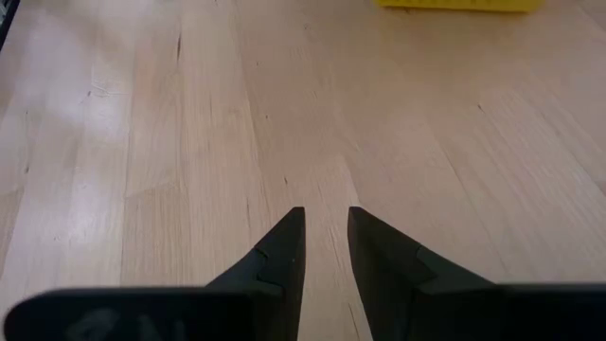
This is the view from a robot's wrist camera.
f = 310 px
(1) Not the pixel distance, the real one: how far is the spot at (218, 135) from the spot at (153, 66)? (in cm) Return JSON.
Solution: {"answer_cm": 10.2}
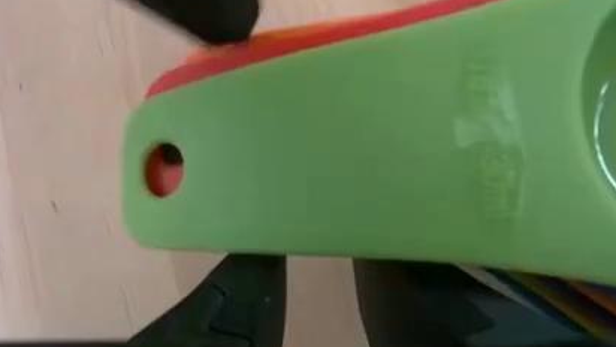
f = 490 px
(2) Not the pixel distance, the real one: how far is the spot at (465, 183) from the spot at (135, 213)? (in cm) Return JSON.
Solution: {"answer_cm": 5.7}
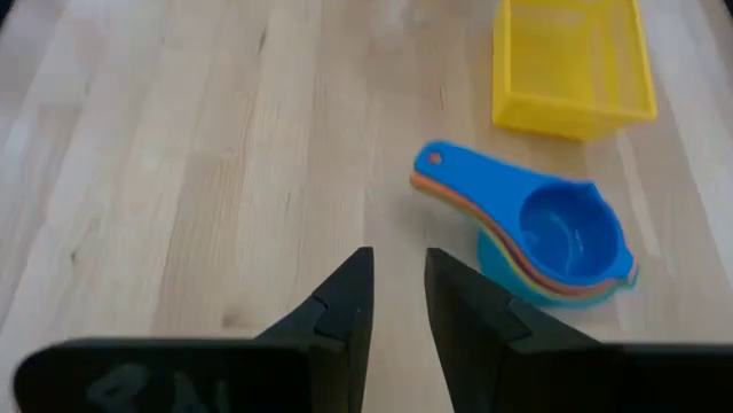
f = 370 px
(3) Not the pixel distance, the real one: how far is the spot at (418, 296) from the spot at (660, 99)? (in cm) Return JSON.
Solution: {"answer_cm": 29.7}
